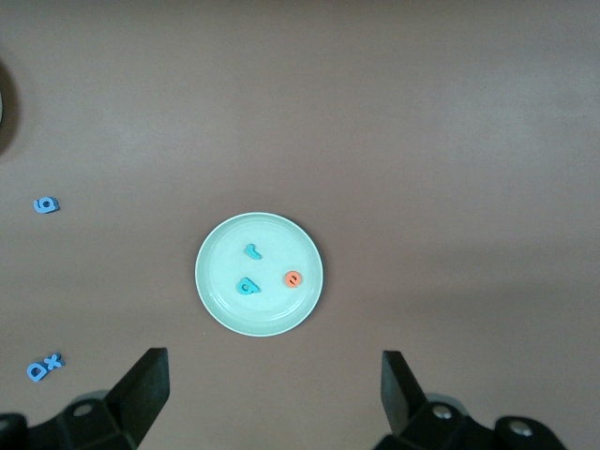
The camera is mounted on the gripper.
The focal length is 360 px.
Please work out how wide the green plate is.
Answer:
0.199 metres
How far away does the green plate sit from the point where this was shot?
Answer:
0.580 metres
